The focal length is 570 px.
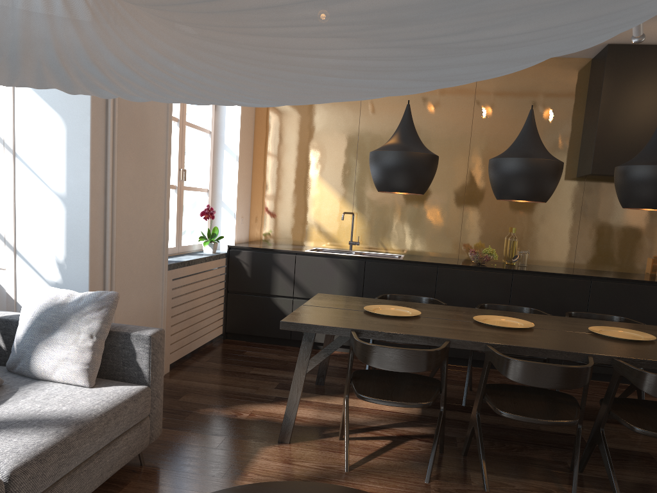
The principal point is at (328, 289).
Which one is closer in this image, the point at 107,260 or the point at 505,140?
the point at 107,260

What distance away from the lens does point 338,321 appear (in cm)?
313

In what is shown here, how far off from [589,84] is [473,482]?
156 inches

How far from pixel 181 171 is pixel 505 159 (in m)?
2.65

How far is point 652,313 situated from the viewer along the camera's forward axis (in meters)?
4.66

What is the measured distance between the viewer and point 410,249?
561cm

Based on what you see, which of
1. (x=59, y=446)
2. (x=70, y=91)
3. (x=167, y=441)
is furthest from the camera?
(x=167, y=441)

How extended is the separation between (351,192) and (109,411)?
3764 millimetres

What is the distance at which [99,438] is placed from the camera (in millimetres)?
2263

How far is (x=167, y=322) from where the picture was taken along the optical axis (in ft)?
13.5

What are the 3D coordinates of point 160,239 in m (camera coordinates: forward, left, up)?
(3.90, 1.16, 0.34)

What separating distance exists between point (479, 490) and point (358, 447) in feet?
2.27

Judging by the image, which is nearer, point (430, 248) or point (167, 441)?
point (167, 441)

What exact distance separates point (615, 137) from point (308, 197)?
110 inches

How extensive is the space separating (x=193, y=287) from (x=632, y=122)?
385 cm

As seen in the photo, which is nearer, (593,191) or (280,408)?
(280,408)

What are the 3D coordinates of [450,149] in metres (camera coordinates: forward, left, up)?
(5.43, -1.16, 1.33)

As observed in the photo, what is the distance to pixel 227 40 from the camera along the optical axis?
53 cm

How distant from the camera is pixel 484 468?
110 inches

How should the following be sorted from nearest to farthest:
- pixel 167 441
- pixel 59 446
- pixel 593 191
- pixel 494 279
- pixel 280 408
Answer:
1. pixel 59 446
2. pixel 167 441
3. pixel 280 408
4. pixel 494 279
5. pixel 593 191

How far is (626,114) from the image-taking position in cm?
470

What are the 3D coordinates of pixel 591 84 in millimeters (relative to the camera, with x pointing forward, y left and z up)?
(5060, -2343, 1825)

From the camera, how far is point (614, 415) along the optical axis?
2.77m
